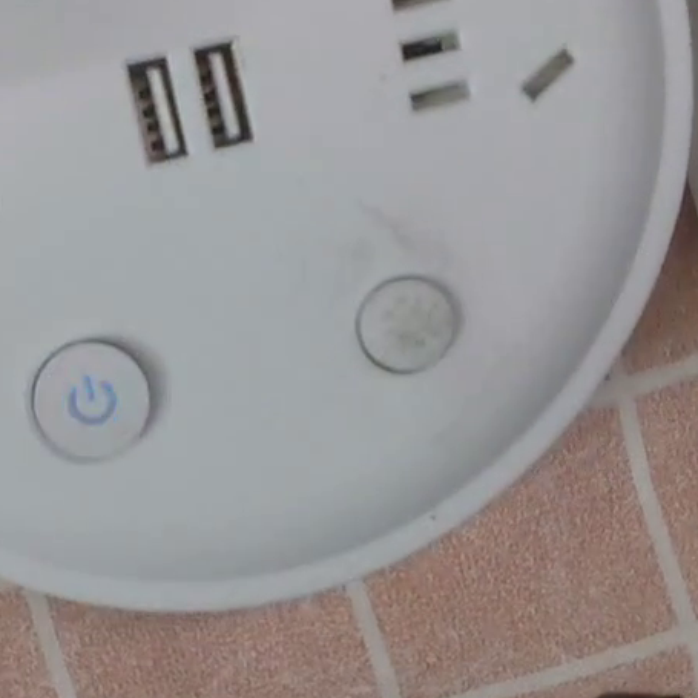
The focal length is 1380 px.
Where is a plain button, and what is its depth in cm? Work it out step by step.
Location: (410, 325)
Edges: (356, 325), (459, 325)
Span in pixels = 459 - 356 = 103 px
Actual span ~ 1.4 cm
Depth = focal length * actual span / span in pixels = 1380 * 1.4 / 103 = 18.8 cm
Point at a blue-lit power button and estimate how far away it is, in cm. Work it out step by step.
Location: (91, 401)
Edges: (32, 401), (151, 401)
Span in pixels = 151 - 32 = 119 px
Actual span ~ 1.5 cm
Depth = focal length * actual span / span in pixels = 1380 * 1.5 / 119 = 17.4 cm
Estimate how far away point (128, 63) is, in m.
0.177
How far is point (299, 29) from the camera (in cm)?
17.8
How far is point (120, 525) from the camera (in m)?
0.183
